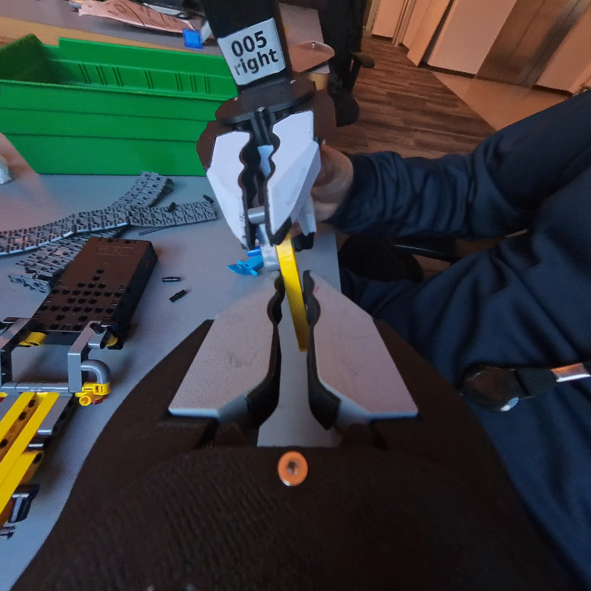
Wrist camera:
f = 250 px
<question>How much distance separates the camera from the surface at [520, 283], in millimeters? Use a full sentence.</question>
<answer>The surface at [520, 283] sits 197 mm from the camera.</answer>
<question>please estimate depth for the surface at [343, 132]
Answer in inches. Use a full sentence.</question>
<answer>Seen from the camera, the surface at [343, 132] lies at a depth of 90.1 in.</answer>
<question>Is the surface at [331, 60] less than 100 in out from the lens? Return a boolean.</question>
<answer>true</answer>
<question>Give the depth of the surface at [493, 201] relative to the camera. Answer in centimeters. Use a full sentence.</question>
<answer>From the viewpoint of this photo, the surface at [493, 201] is 30.8 cm away.</answer>
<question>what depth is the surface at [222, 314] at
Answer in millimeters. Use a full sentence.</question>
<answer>The surface at [222, 314] lies at roughly 97 mm from the camera.</answer>
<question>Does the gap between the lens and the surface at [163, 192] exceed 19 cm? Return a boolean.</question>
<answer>true</answer>
